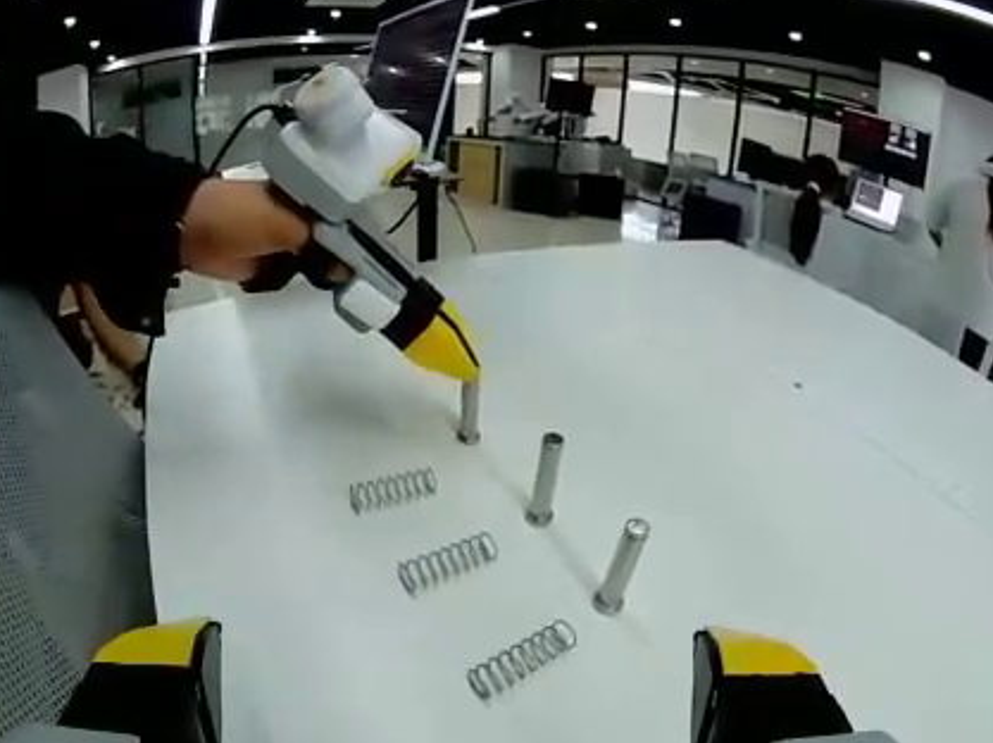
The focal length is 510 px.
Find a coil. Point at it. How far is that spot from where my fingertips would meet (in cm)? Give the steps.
Where the fingertips would meet: pixel (461, 645), depth ≈ 12.5 cm
Coil: pixel (413, 486), depth ≈ 31.4 cm
Forward = object depth − fingertip depth = 31.4 − 12.5 = 18.9 cm
Right of the fingertips ≈ -2.5 cm
Down from the fingertips ≈ -1.7 cm
Total distance = √(forward² + right² + down²) = √(18.9² + (-2.5)² + (-1.7)²) = 19.1 cm
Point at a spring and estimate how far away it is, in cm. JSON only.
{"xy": [551, 641], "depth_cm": 22.0}
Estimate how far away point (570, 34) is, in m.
4.810
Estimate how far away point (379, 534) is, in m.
0.278
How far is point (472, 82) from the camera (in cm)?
528.5
